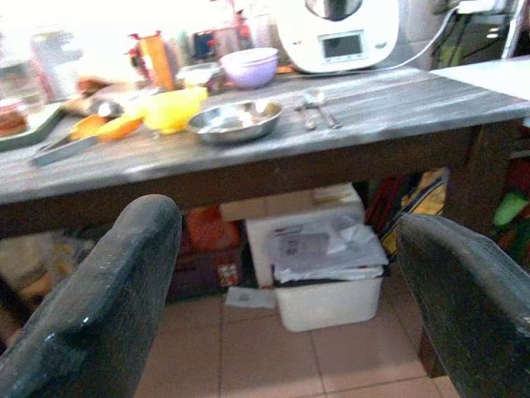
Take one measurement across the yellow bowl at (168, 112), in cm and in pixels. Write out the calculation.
True span ≈ 10.1 cm
Edges: (144, 117), (200, 106)
Apparent span = √((200 − 144)² + (117 − 106)²) = 57 px
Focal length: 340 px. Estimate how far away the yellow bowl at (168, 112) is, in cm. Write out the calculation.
Distance = focal length × true span / apparent span = 340 × 10.1 / 57 = 60.2 cm
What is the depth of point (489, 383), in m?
0.07
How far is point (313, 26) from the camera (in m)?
0.85
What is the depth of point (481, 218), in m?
0.63
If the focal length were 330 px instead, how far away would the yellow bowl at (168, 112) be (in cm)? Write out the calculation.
Distance = focal length × true span / apparent span = 330 × 10.1 / 57 = 58.5 cm
